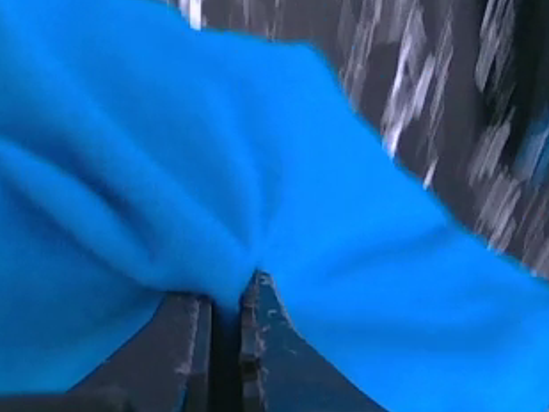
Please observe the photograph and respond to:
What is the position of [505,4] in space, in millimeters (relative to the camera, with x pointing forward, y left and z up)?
(660, -217, 190)

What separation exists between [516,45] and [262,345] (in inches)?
24.26

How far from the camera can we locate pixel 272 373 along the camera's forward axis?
0.294 feet

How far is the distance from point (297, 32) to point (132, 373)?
47.9 centimetres

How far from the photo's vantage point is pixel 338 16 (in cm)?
56.2

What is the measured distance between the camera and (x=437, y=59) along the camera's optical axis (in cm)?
60.9

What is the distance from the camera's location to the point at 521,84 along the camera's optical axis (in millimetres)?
637

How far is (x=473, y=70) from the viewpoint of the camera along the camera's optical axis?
630 millimetres

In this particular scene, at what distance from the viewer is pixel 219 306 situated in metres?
0.120

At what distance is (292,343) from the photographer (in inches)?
4.02

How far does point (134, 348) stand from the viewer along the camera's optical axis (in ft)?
0.320

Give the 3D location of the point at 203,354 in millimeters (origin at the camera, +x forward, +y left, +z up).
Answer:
(97, 10, -21)

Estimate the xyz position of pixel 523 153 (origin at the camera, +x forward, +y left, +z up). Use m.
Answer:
(0.640, -0.226, 0.048)

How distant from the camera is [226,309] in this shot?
0.119 metres
